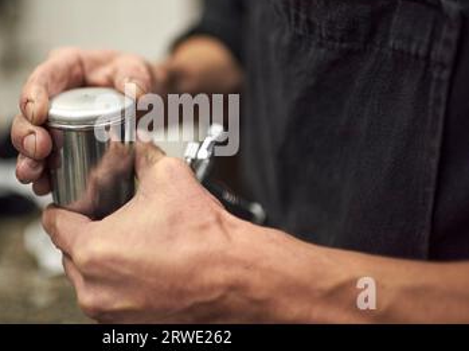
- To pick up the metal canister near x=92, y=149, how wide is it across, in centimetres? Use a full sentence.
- For the metal canister near x=92, y=149, the width is 5.8 centimetres.
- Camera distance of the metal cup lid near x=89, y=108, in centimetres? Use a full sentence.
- From the lens, the metal cup lid near x=89, y=108 is about 63.1 centimetres away.
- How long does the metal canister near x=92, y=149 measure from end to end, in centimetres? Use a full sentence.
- Based on the photo, the length of the metal canister near x=92, y=149 is estimated at 9.2 centimetres.
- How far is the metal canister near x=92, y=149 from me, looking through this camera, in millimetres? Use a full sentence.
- From the viewpoint of this photo, the metal canister near x=92, y=149 is 632 millimetres away.
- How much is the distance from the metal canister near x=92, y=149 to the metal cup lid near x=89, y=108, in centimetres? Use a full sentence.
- The metal canister near x=92, y=149 and the metal cup lid near x=89, y=108 sit about 2.9 centimetres from each other.
